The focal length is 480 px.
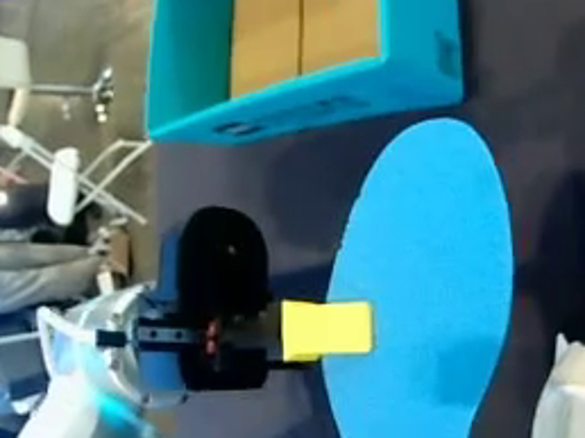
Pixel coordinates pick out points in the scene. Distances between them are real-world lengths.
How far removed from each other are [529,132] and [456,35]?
4.85 inches

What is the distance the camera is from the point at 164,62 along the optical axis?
24.10 inches

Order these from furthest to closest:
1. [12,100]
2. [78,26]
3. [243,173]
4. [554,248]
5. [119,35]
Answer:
1. [78,26]
2. [119,35]
3. [12,100]
4. [243,173]
5. [554,248]

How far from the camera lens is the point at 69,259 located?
2.56 m

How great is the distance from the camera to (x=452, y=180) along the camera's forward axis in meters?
0.19

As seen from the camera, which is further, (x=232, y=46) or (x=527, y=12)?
(x=232, y=46)

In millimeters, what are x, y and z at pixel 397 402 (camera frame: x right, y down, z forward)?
(45, 79, 191)

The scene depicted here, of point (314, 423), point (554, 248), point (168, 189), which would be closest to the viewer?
point (554, 248)

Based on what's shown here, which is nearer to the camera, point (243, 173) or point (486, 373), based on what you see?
point (486, 373)

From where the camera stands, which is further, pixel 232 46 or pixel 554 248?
pixel 232 46

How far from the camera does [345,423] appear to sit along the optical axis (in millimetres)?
208

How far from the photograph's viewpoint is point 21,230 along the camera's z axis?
246.8cm

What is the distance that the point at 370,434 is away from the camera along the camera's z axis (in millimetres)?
200

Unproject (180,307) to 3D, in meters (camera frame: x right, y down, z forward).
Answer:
(-0.064, 0.048, 0.260)

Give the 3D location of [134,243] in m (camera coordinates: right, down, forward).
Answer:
(-0.871, 0.117, 2.536)

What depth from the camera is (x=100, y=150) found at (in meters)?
2.90

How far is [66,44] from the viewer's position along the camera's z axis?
350.0cm

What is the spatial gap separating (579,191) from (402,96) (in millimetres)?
187

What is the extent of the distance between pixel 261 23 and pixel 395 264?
21.32 inches

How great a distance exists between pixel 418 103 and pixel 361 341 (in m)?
0.32

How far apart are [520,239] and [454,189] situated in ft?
0.85

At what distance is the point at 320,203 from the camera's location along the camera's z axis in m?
0.58

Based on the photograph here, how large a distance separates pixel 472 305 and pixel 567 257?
262 mm
